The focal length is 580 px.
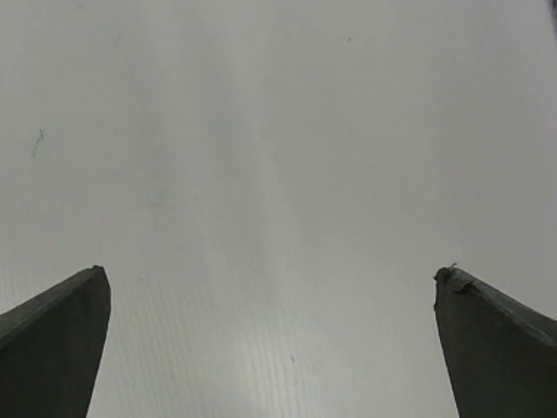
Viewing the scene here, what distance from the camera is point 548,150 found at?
405mm

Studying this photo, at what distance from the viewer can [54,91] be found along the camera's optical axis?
0.365 metres

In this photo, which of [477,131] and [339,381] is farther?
[477,131]

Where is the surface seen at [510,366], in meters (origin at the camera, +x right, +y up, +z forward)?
(0.041, -0.028, 0.102)

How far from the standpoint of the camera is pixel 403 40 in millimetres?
398

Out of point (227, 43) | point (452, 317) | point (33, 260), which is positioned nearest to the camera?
point (452, 317)

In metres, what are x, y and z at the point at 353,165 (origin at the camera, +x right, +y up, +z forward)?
(0.050, 0.029, 0.386)

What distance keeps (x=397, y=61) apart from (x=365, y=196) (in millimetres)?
96

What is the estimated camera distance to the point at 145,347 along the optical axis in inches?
14.15

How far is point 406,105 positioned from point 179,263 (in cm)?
18.4

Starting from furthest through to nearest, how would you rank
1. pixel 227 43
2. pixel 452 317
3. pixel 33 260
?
pixel 227 43
pixel 33 260
pixel 452 317

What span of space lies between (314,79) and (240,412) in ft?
0.728

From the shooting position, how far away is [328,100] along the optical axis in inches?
15.25

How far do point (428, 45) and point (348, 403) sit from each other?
248 mm

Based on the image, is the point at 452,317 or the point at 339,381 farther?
the point at 339,381

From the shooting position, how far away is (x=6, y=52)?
0.363m

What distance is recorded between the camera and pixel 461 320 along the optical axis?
129 millimetres

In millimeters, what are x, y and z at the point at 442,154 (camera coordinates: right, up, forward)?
(112, 37, 394)

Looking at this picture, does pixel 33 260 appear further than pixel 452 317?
Yes

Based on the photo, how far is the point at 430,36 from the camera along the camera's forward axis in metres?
0.400

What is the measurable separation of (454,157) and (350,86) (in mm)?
86

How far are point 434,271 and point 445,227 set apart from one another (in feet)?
0.101

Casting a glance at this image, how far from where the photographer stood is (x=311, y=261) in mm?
377
